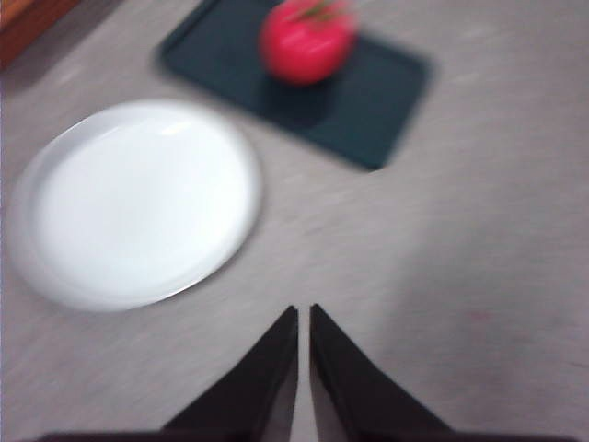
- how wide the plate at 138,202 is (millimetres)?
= 219
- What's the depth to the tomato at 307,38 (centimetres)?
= 38.2
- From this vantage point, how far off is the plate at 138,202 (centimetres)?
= 35.8
